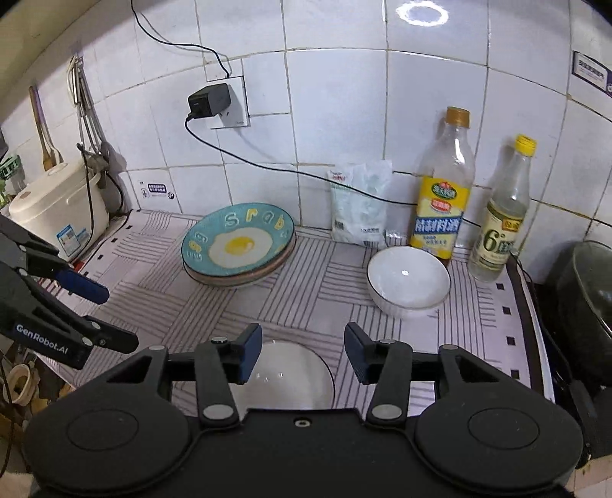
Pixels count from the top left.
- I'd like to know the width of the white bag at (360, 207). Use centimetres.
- 9.0cm.
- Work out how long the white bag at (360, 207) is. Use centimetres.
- 13.5cm.
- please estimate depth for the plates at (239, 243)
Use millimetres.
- 490mm.
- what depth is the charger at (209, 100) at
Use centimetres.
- 36.2cm.
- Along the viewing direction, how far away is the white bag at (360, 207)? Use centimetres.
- 43.9cm.
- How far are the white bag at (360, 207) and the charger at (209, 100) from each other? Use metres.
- 0.289m.
